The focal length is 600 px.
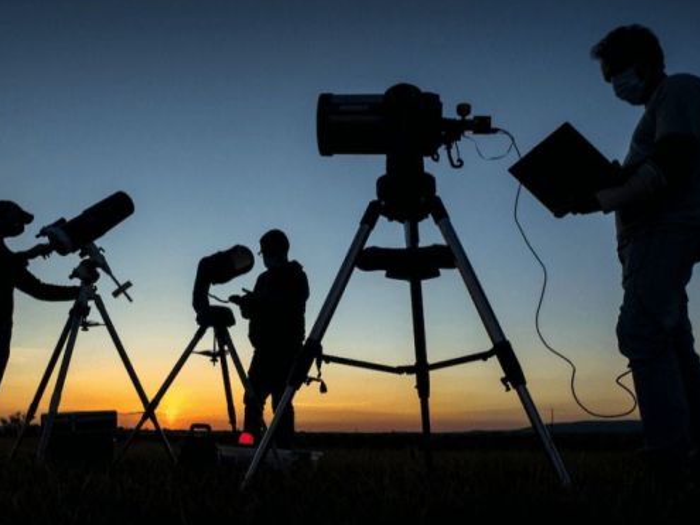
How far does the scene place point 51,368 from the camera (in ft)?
17.9

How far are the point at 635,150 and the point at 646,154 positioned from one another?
0.46 ft

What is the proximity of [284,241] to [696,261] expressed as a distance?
4.12 metres

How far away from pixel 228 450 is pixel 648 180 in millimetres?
3368

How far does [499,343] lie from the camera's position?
2.94 metres

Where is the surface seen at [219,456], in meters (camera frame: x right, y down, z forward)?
(-0.99, 1.48, 4.55)

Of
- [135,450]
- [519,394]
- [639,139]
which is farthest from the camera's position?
[135,450]

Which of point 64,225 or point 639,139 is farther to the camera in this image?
point 64,225

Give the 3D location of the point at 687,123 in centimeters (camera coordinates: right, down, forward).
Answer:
(174, -71, 309)

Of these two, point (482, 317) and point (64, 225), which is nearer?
point (482, 317)

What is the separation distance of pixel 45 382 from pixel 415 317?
12.3 feet

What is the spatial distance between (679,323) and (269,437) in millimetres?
2365

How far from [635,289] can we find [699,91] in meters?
1.11

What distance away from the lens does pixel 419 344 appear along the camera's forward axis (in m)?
3.61

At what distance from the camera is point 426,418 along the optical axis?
3605 millimetres

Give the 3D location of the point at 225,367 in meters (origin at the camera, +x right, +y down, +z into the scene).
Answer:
(-1.10, 0.92, 5.25)

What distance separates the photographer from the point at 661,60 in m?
3.50

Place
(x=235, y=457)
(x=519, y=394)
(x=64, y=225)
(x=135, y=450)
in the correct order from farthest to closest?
(x=135, y=450) > (x=64, y=225) > (x=235, y=457) > (x=519, y=394)

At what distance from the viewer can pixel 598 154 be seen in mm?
3248

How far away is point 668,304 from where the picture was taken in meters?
3.18

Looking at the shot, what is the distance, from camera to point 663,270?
3.21 meters

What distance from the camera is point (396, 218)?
3.35 metres

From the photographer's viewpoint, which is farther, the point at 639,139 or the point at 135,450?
the point at 135,450
